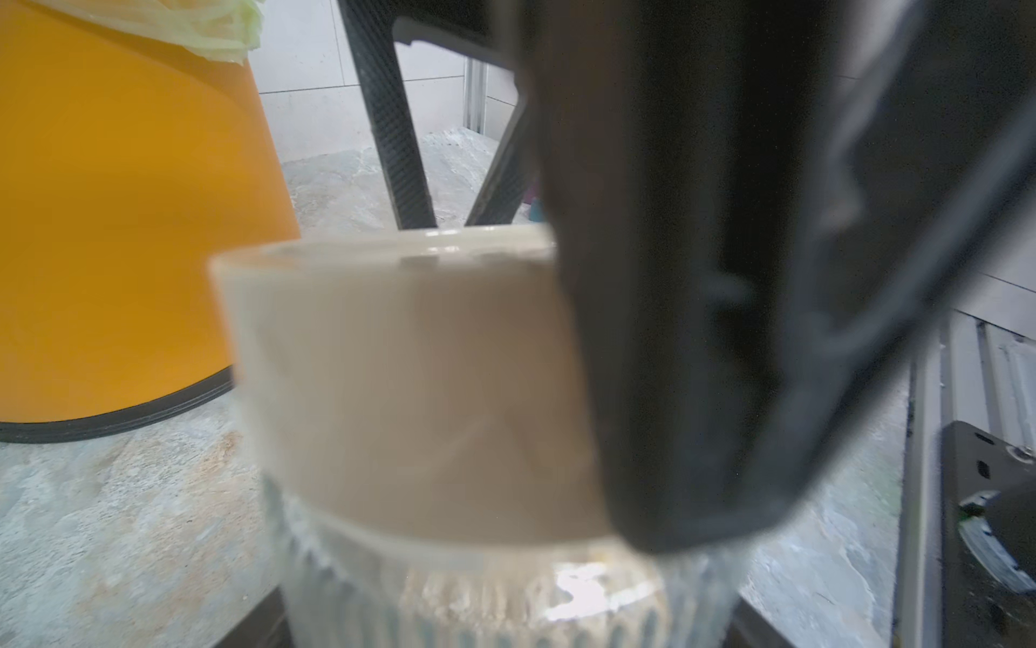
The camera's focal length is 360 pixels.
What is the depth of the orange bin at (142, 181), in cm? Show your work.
Real size ≈ 18.3 cm
Edges: (149, 40), (149, 422)
Apparent size = 422 − 40 = 382 px
Distance = focal length × real size / apparent size = 360 × 18.3 / 382 = 17.2 cm
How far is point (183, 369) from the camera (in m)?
0.213
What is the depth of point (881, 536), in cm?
21.3
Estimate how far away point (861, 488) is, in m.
0.234
